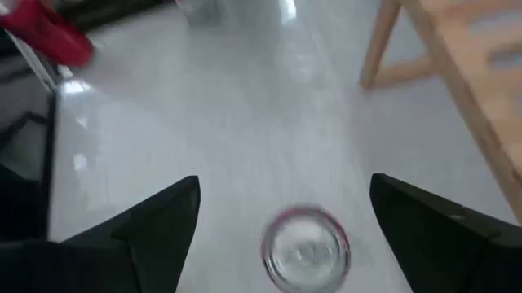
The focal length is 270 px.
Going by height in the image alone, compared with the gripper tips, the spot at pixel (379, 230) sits lower.
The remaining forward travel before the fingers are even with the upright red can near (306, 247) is 14.3 centimetres.
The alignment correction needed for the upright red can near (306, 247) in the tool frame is 4.0 centimetres to the right and 15.6 centimetres down.
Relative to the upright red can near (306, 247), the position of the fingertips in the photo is higher.
